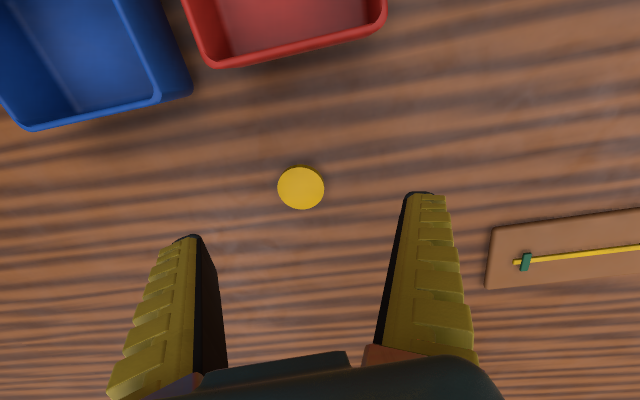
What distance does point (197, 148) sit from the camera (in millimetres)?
207

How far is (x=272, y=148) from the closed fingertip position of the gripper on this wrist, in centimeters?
9.6

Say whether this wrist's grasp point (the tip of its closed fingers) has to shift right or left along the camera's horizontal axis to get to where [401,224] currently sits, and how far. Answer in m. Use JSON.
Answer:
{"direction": "right", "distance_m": 0.042}

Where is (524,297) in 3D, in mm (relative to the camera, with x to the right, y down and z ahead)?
(226, 108, 279)

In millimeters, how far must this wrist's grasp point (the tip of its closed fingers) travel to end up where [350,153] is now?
94

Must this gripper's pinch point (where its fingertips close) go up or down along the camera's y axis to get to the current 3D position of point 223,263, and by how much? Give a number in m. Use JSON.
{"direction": "down", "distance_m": 0.048}

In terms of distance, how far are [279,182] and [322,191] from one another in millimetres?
37

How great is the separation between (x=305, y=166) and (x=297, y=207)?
0.04 meters

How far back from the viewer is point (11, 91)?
15.5 cm

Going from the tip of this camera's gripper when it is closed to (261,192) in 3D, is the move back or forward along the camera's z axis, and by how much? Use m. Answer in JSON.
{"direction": "forward", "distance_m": 0.087}

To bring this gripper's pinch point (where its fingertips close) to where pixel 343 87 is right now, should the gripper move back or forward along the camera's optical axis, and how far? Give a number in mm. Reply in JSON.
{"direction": "forward", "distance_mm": 43}

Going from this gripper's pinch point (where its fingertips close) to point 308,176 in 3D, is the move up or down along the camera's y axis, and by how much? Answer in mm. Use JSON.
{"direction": "up", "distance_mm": 39}

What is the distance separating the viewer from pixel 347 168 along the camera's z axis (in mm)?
212

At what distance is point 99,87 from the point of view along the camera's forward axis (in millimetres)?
183

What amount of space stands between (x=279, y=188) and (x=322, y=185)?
3.7 cm

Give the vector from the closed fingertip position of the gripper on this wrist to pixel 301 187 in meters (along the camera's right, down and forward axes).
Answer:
(-0.007, -0.030, 0.072)

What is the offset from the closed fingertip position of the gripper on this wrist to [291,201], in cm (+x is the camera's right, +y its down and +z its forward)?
(-1.7, -1.8, 8.0)

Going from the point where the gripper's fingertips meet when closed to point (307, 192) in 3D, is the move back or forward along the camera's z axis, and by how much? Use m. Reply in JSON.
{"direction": "forward", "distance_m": 0.074}

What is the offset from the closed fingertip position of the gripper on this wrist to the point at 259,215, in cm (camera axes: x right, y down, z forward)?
(-4.9, -0.5, 9.9)

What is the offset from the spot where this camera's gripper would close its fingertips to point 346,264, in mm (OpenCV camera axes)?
(36, 48, 125)
